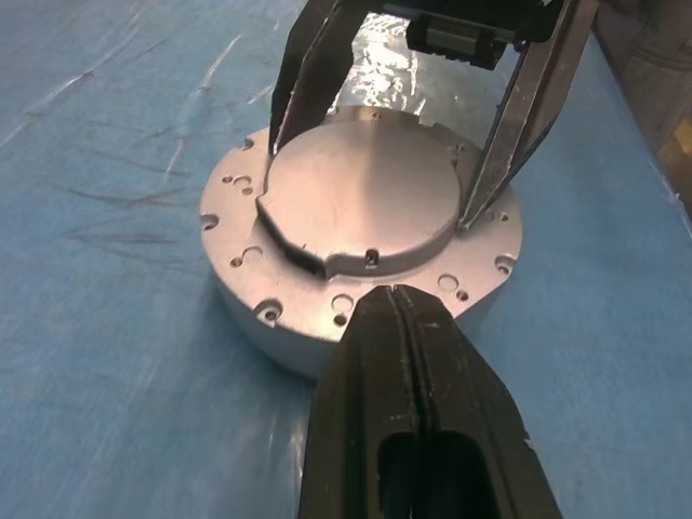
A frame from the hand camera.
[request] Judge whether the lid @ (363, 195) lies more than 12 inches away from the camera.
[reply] Nope
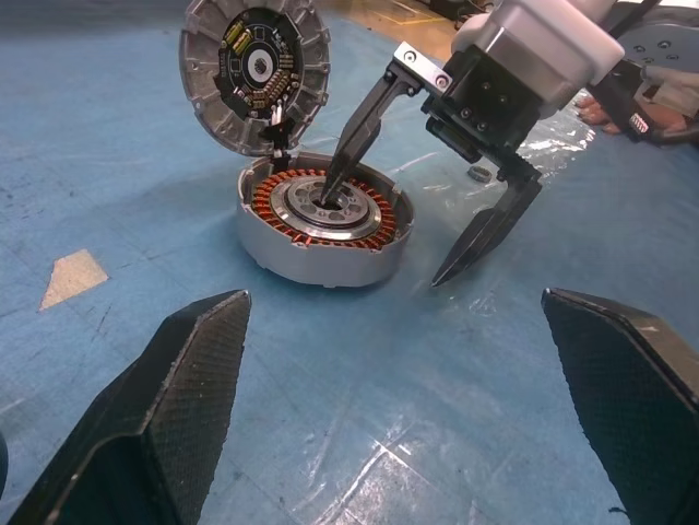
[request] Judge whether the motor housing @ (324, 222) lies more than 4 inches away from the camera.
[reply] Yep
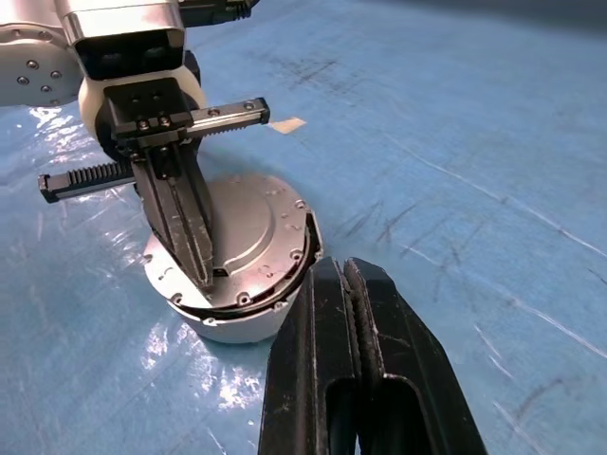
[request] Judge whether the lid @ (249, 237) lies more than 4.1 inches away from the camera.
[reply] Yep
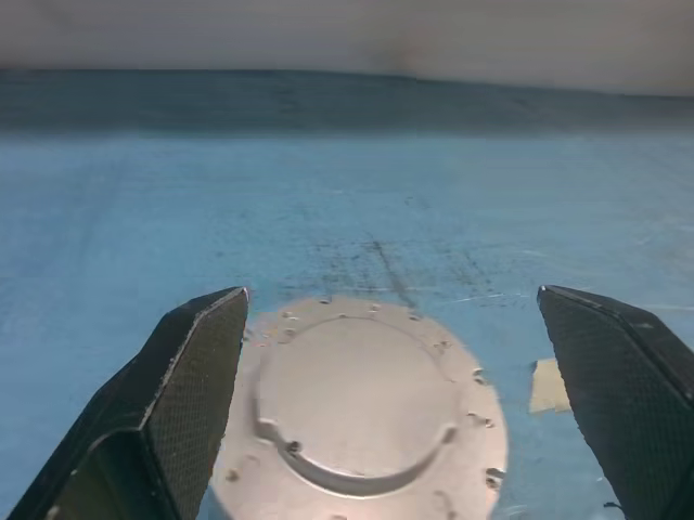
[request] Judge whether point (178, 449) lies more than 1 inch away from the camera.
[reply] Yep
